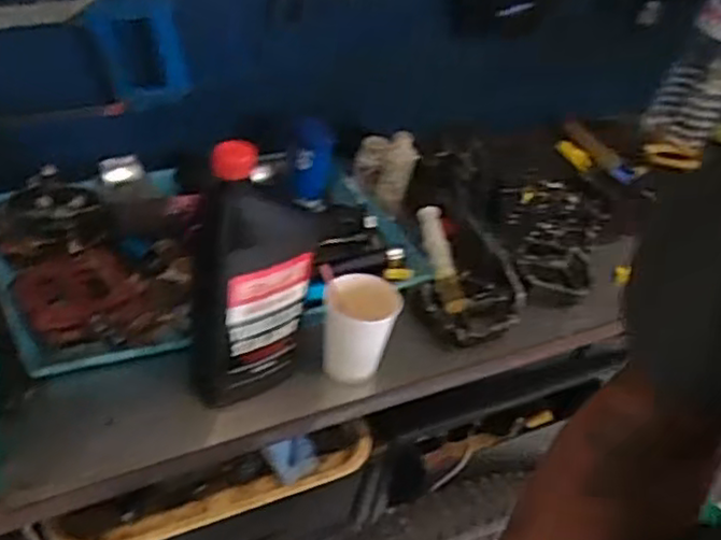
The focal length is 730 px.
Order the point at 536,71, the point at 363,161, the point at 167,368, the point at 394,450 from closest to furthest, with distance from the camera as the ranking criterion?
the point at 167,368
the point at 394,450
the point at 363,161
the point at 536,71

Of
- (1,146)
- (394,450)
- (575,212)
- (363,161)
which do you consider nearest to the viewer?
(1,146)

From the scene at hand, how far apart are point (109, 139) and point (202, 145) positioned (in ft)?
0.371

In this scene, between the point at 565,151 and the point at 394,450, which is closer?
the point at 394,450

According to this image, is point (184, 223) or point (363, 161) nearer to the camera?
point (184, 223)

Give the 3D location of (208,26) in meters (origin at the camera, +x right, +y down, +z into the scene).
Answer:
(-0.169, -0.266, 0.818)

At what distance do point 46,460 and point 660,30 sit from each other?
1121mm

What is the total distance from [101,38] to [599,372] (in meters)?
0.743

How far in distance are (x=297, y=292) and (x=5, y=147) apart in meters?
0.391

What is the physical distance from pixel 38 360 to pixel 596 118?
1019 mm

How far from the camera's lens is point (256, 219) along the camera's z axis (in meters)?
0.601

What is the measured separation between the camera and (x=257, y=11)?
85.3 centimetres

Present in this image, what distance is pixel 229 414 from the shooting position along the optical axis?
0.677 m

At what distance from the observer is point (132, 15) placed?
0.754 m

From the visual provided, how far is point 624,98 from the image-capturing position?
51.90 inches

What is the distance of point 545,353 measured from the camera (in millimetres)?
825

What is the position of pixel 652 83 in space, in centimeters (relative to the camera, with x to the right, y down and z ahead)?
(47.6, -30.3, 131.1)

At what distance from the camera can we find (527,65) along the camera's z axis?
45.80 inches

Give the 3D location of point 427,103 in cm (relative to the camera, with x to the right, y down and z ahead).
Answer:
(9.8, -24.8, 115.5)

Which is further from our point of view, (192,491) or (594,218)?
(594,218)

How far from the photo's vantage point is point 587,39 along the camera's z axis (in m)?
1.183

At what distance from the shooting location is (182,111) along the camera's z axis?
85.9cm

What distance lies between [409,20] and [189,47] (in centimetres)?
31.2
